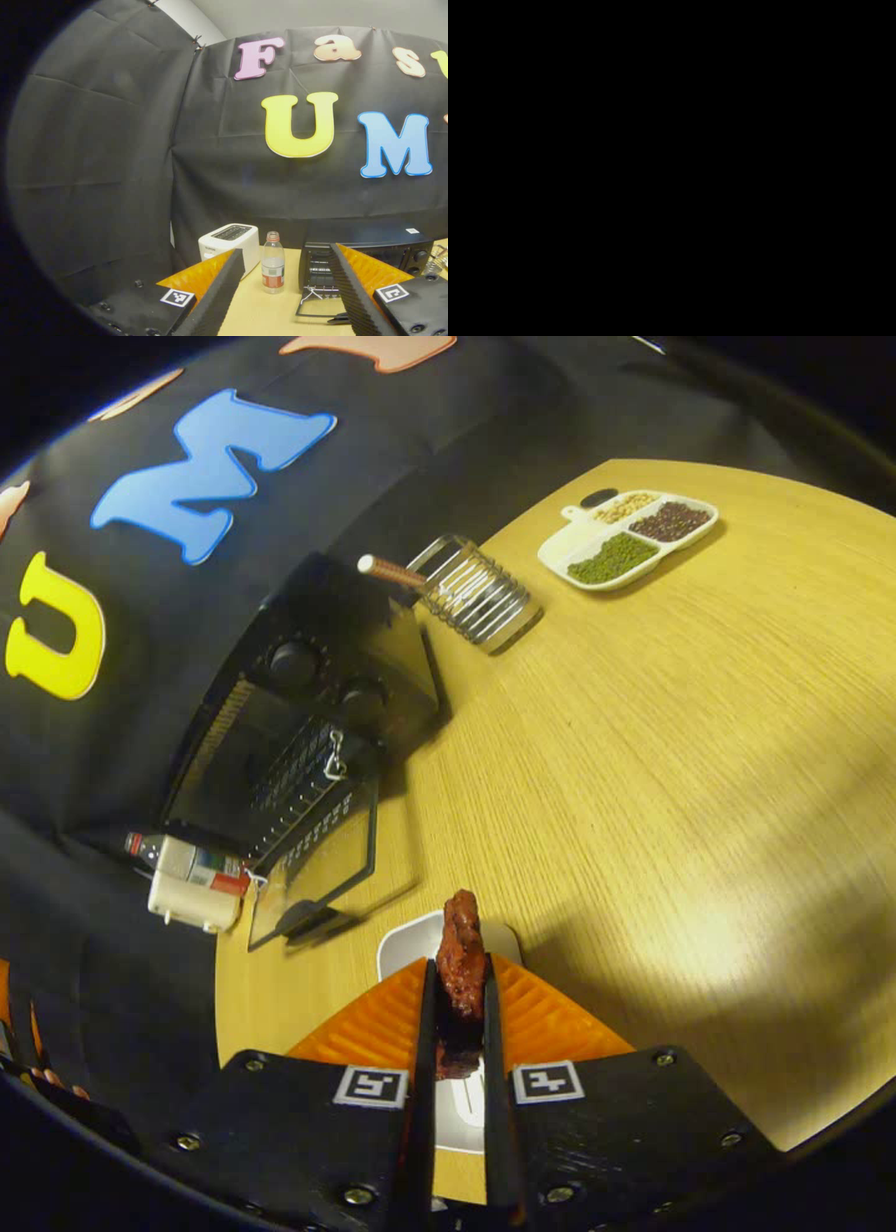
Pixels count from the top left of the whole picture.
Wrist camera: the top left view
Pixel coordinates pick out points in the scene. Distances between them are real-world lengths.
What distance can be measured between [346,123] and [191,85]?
0.925m

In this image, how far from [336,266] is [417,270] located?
0.456 m

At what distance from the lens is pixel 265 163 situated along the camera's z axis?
0.806 m

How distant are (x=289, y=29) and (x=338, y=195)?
3.816ft

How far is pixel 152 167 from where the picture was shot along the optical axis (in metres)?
0.852

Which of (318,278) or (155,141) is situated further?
(155,141)

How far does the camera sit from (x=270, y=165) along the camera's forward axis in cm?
79.4

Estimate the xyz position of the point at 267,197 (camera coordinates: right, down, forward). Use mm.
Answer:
(187, 148, 794)

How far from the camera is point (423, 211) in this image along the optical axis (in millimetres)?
426

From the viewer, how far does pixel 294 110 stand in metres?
0.772

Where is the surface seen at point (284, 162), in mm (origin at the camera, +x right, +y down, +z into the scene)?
(256, -27, 765)

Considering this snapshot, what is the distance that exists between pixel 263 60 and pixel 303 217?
38.11 inches

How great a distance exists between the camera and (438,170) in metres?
0.397

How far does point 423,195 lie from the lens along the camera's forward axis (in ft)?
1.425

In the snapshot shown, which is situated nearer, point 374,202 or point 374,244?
point 374,244

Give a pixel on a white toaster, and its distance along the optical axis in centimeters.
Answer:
(228, 243), 50.0 centimeters

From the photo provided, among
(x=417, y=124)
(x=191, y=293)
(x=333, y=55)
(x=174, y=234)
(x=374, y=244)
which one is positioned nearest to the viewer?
(x=191, y=293)

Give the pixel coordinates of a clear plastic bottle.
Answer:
[273,264]

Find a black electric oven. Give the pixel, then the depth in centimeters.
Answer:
(367,246), 29.7 centimeters

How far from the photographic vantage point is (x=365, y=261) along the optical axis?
0.086 m

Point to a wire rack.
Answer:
[435,260]
